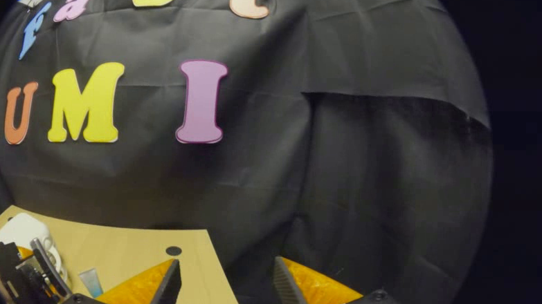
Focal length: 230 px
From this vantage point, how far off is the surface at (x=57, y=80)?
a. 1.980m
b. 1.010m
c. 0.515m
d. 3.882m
c. 0.515m
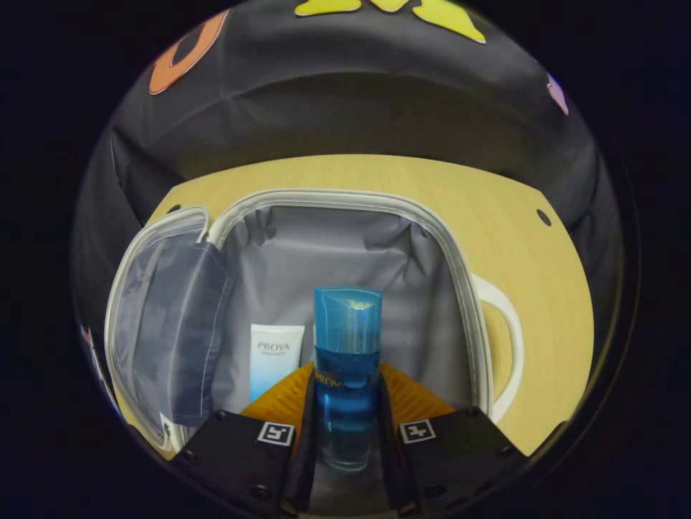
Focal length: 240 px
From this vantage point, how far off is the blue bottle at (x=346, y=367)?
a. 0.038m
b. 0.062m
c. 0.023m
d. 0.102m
d. 0.102m
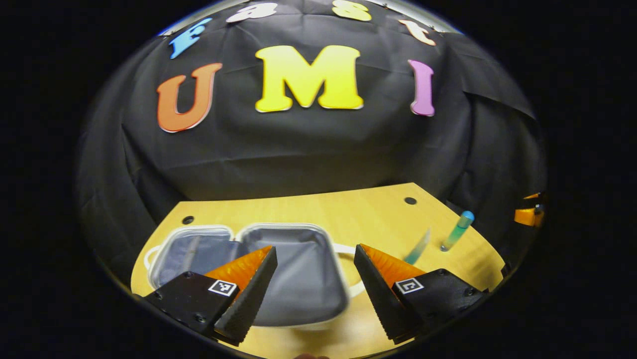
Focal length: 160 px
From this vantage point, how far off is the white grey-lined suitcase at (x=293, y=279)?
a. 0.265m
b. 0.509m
a. 0.265m
